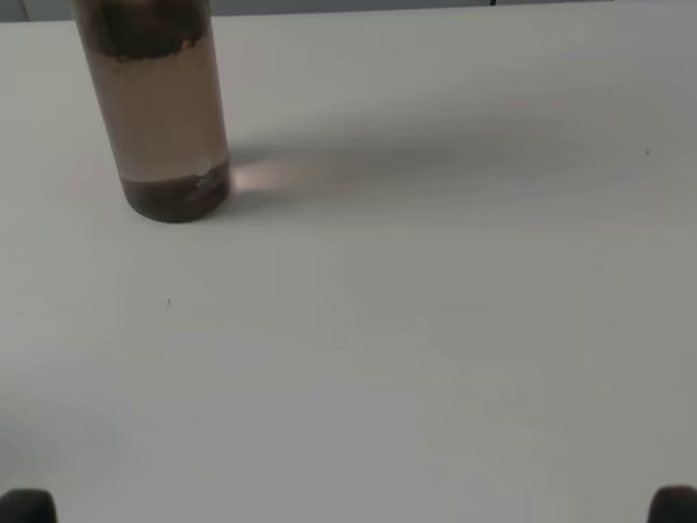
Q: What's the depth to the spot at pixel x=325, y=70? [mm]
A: 685 mm
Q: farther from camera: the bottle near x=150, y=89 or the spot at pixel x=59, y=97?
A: the spot at pixel x=59, y=97
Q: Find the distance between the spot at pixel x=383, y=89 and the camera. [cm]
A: 66.5 cm
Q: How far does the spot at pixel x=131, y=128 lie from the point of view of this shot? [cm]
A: 50.9 cm
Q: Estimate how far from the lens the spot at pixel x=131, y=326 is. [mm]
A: 491 mm
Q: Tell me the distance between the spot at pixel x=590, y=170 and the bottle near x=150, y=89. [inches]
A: 10.7 in
